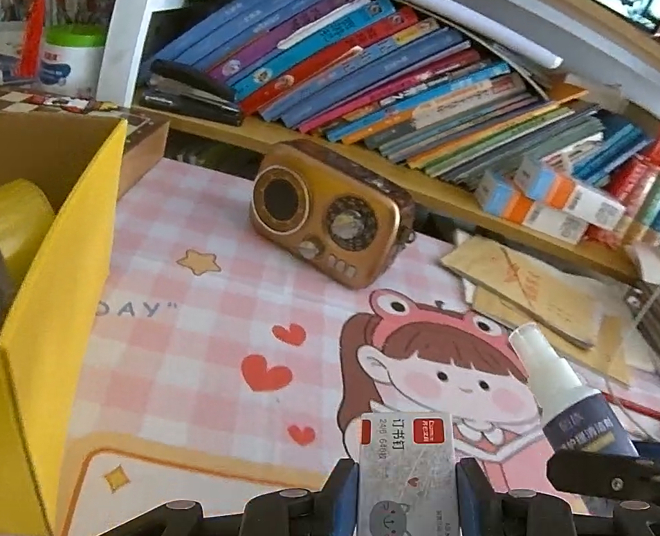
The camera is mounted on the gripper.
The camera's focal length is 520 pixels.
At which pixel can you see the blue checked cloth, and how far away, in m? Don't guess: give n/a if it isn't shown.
n/a

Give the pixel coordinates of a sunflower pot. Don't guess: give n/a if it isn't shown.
n/a

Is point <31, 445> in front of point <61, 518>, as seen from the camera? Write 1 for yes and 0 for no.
1

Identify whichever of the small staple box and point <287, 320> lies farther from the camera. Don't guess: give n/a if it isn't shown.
Point <287, 320>.

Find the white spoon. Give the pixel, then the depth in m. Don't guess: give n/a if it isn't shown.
n/a

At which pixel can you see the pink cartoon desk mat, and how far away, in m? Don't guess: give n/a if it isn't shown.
<215, 353>, 0.33 metres

